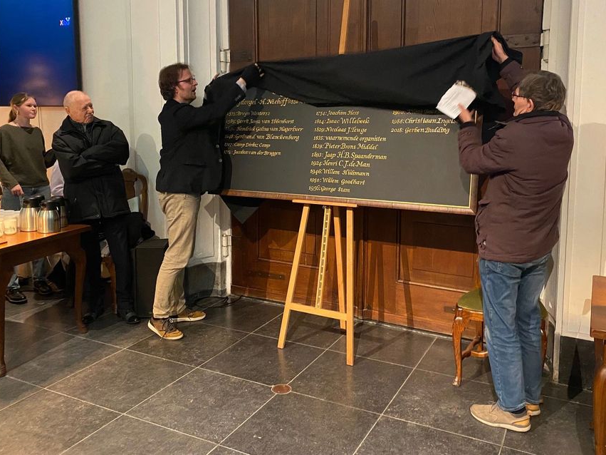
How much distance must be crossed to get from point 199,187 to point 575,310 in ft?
8.01

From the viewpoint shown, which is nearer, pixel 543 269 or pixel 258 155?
pixel 543 269

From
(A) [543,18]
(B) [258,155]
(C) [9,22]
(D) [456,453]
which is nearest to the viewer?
(D) [456,453]

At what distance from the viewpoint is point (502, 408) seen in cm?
261

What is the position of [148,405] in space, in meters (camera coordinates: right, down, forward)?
(-0.80, 0.92, 2.87)

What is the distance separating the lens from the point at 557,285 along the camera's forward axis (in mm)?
3014

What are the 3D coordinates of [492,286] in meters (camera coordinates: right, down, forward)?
(0.88, 0.27, 2.52)

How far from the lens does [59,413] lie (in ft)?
9.20

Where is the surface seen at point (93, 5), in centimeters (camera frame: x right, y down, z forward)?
(-182, -193, 483)

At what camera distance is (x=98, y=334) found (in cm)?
386

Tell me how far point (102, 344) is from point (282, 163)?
169 centimetres

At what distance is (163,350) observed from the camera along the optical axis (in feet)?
11.8

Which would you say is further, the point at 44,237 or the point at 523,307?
the point at 44,237

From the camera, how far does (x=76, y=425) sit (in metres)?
2.69

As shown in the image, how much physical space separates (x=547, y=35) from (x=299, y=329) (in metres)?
2.47

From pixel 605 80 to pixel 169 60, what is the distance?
3.10m

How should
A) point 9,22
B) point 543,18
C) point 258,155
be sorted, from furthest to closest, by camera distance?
point 9,22 > point 258,155 > point 543,18

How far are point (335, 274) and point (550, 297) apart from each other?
62.0 inches

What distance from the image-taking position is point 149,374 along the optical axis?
10.6 ft

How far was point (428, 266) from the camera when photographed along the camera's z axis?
3782mm

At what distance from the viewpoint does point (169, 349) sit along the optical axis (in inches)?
142

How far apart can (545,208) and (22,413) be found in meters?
2.72

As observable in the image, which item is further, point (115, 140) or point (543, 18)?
point (115, 140)
